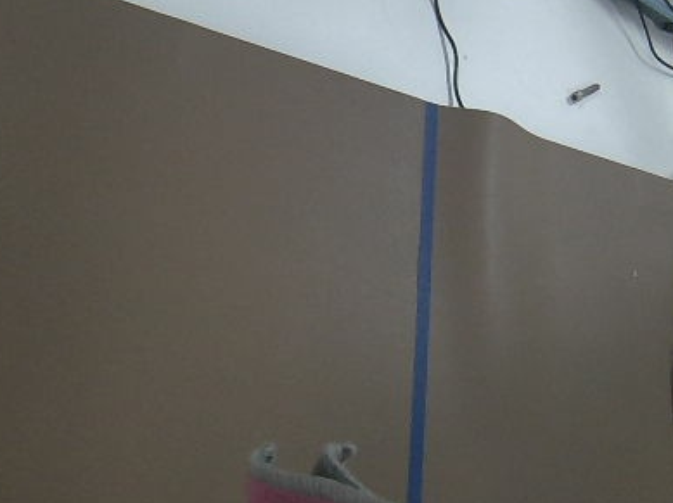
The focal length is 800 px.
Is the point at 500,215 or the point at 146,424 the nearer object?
the point at 146,424

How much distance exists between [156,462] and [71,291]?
4.25 inches

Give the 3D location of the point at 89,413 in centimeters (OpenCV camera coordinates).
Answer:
(-13.5, 8.9, 43.5)

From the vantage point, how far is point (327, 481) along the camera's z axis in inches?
7.46

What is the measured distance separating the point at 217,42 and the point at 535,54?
40.4 cm

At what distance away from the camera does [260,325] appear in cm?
49.4

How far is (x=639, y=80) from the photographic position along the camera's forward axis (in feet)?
2.911

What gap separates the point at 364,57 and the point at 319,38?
45 millimetres

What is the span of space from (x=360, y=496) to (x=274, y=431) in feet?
0.988

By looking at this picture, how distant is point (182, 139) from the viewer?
51.8 centimetres

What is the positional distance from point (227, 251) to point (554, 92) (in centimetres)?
46.3

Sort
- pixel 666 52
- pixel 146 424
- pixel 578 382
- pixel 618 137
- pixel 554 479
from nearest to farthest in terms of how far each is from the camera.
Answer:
1. pixel 146 424
2. pixel 554 479
3. pixel 578 382
4. pixel 618 137
5. pixel 666 52

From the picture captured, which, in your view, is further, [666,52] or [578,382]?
[666,52]

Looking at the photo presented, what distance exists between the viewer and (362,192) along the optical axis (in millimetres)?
559

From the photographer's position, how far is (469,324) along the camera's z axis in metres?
0.556

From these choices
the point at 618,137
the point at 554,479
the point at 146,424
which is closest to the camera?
the point at 146,424

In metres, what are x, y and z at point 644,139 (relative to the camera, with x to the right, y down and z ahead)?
(0.324, -0.118, 0.856)

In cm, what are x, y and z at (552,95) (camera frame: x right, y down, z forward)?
(21.9, -15.7, 82.4)

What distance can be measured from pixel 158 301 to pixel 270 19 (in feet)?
1.105

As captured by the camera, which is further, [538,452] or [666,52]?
[666,52]

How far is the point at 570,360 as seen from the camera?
1.904 ft

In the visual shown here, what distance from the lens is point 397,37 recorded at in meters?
0.768

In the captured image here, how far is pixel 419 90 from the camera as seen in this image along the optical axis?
75.5 centimetres
